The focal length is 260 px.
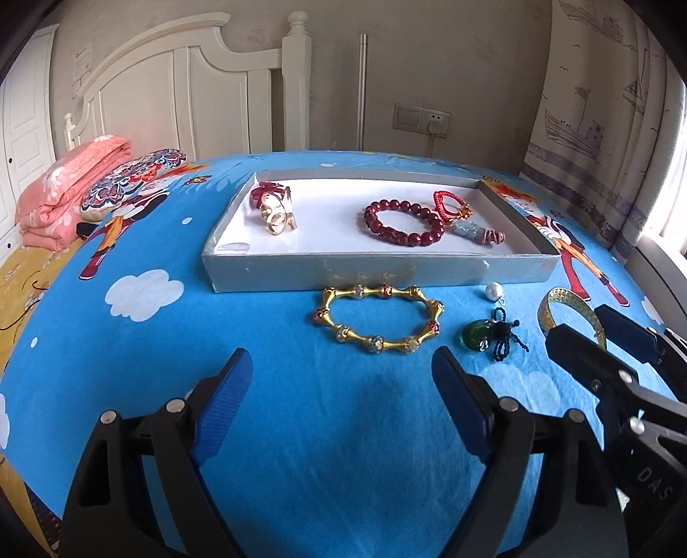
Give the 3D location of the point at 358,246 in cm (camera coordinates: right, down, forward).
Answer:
(1.3, -3.0, 22.1)

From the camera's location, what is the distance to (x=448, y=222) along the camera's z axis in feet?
0.82

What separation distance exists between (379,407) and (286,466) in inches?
2.12

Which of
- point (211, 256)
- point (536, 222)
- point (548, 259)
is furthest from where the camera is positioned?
point (536, 222)

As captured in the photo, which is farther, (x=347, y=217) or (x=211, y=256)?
(x=347, y=217)

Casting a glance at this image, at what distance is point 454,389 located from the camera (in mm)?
87

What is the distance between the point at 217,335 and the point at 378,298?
0.11m

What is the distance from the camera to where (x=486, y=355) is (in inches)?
5.64

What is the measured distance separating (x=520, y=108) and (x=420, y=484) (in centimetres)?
96.9

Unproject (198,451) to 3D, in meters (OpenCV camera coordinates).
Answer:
(-0.041, 0.048, 0.056)

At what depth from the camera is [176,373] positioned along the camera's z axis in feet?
0.41

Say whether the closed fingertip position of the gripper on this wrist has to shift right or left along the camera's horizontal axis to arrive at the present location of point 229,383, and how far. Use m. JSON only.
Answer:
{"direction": "left", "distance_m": 0.042}

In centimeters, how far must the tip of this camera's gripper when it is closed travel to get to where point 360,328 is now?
3.1

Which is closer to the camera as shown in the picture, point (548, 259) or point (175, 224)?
point (548, 259)

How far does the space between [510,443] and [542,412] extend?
0.10m

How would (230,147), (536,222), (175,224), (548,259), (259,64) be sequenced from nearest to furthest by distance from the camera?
(548,259)
(175,224)
(536,222)
(259,64)
(230,147)

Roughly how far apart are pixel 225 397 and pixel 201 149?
99.9 cm

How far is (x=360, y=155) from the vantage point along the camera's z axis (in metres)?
0.45

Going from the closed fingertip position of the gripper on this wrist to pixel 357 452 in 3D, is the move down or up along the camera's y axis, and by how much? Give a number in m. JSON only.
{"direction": "down", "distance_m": 0.043}

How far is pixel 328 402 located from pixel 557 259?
22.4 centimetres

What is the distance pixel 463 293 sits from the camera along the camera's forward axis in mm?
184

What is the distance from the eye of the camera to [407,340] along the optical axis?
0.466 feet

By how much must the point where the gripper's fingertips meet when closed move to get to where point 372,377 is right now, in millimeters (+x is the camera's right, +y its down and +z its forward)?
(16, 16, 4)

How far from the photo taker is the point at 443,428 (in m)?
0.11

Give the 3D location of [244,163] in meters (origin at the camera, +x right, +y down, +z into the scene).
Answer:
(-0.166, -0.202, 0.395)

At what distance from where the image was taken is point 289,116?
2.214 ft

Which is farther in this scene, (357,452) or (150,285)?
(150,285)
